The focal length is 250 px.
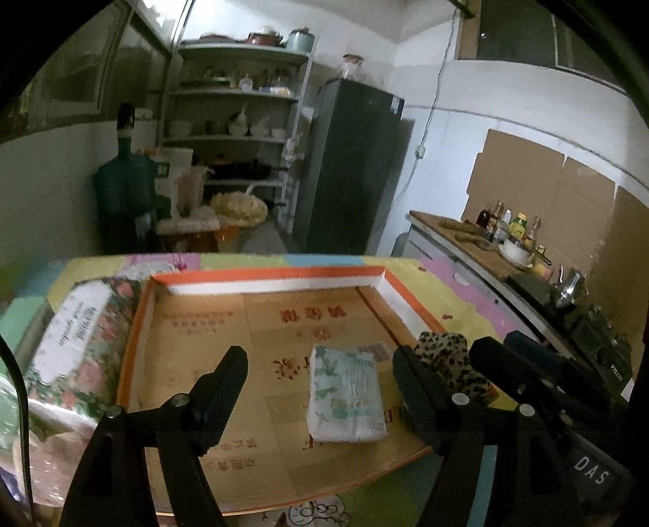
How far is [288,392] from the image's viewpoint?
184 mm

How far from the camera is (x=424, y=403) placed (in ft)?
0.25

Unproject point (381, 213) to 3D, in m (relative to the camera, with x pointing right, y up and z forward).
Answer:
(0.519, 0.613, 2.118)

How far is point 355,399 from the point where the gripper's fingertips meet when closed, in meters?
0.06

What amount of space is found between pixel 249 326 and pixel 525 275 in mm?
981

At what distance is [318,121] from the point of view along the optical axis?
1644 millimetres

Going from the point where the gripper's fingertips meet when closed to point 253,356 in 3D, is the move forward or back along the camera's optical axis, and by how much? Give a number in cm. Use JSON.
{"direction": "forward", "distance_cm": 7.6}

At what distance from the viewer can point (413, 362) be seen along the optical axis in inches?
3.78

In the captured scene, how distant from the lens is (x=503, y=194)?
3.534ft

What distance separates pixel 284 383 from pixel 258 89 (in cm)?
211.2

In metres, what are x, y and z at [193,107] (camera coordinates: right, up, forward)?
(-1.007, 1.361, 1.378)

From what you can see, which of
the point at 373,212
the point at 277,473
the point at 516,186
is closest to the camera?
the point at 277,473

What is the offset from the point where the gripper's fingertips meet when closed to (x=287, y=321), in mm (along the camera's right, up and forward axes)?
(-36, -5, 122)

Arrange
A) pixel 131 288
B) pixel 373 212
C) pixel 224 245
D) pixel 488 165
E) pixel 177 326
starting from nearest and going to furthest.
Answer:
pixel 131 288
pixel 177 326
pixel 224 245
pixel 488 165
pixel 373 212

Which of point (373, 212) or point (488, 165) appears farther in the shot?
point (373, 212)

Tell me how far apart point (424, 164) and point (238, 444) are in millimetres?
2017

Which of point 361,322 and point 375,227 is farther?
point 375,227

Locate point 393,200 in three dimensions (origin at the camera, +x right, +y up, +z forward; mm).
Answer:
(624, 721, 2049)

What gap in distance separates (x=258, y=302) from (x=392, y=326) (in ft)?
0.51

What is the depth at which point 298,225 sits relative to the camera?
2105 millimetres

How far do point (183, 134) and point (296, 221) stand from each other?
1219mm

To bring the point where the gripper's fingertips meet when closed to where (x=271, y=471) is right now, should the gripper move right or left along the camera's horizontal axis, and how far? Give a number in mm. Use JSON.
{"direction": "left", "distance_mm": 33}

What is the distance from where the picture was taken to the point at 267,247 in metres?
1.00

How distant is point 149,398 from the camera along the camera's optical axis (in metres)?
0.14

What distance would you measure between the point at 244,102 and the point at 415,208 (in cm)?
161.6

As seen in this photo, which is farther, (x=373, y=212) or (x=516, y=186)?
(x=373, y=212)

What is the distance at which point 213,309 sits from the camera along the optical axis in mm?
242
